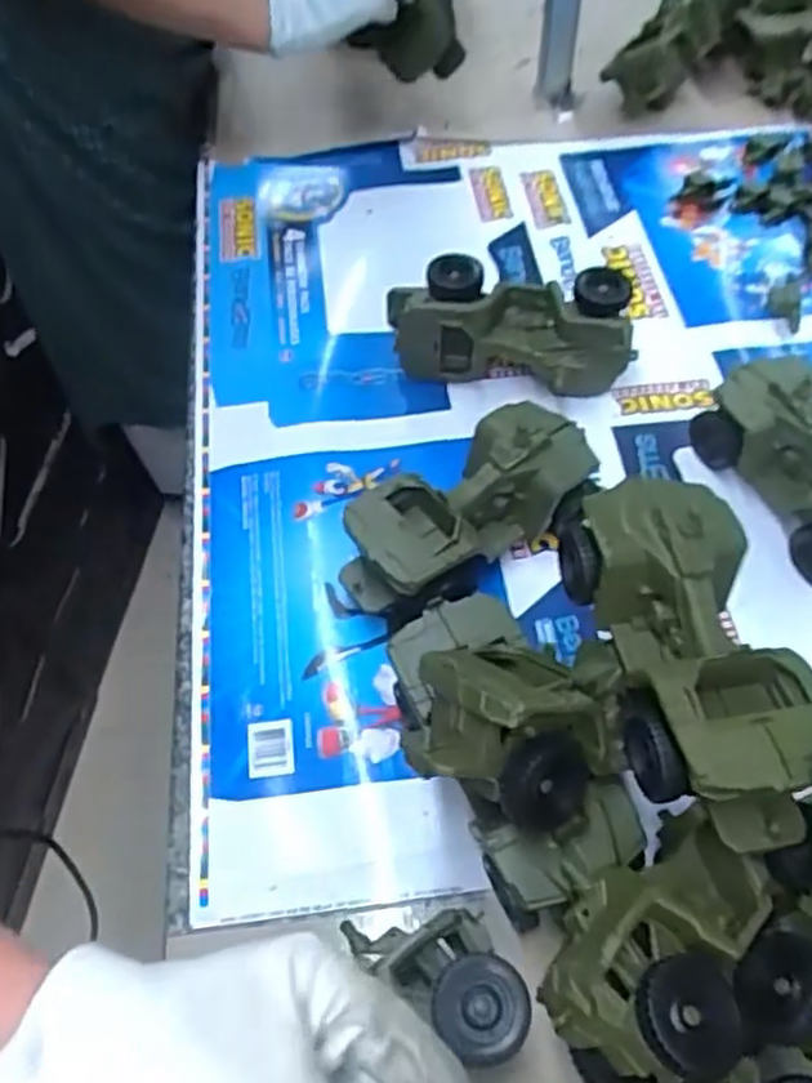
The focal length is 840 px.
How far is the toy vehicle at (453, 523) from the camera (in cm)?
57.3
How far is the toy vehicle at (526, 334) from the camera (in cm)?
66.4
